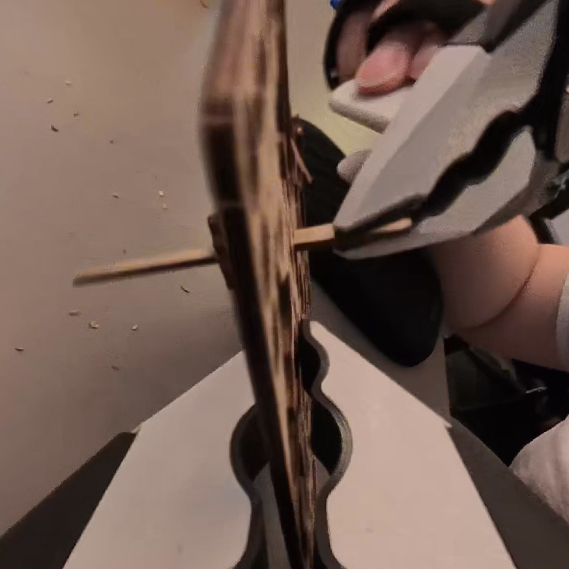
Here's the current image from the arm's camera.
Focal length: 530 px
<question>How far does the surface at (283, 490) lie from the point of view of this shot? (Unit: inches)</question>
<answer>3.5</answer>
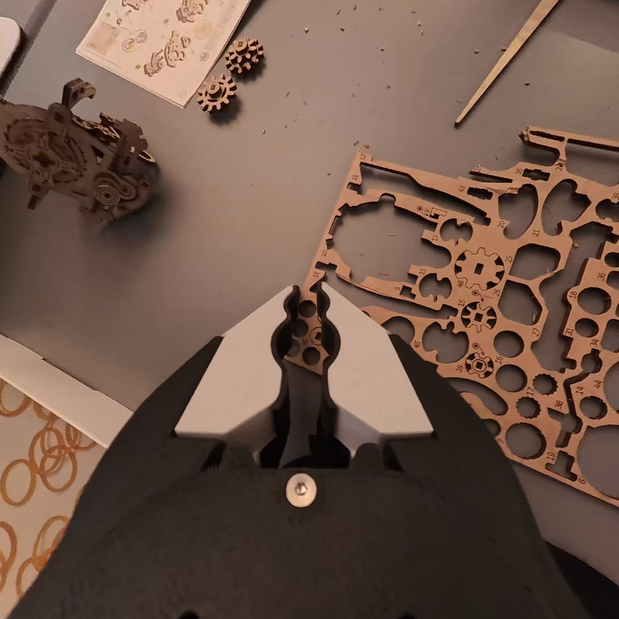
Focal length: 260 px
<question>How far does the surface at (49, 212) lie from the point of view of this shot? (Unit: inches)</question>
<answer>8.2</answer>
